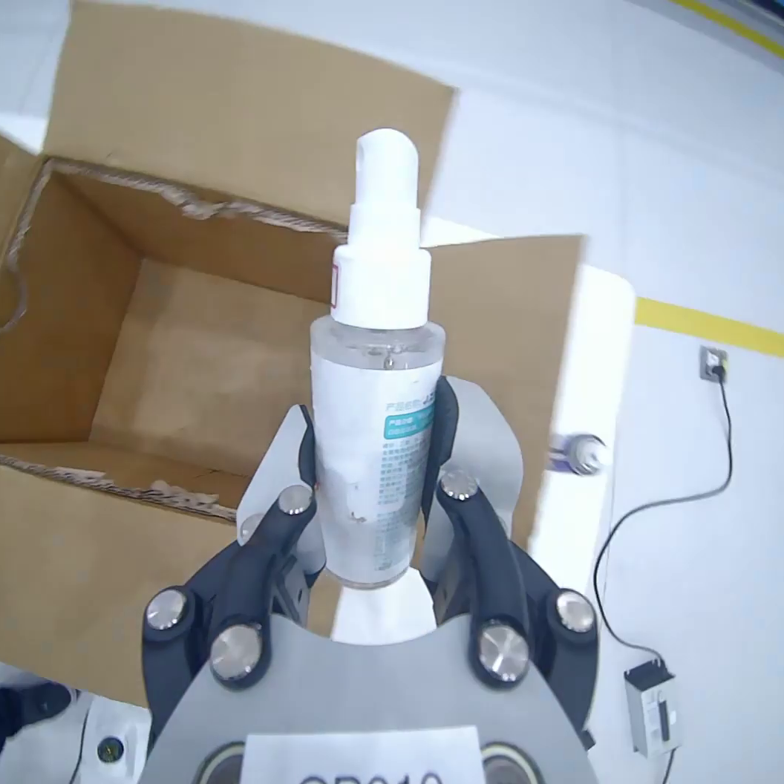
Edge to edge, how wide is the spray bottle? Approx. 3.5 cm.
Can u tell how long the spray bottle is Approx. 13.1 cm.
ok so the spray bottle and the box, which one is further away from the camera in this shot The box.
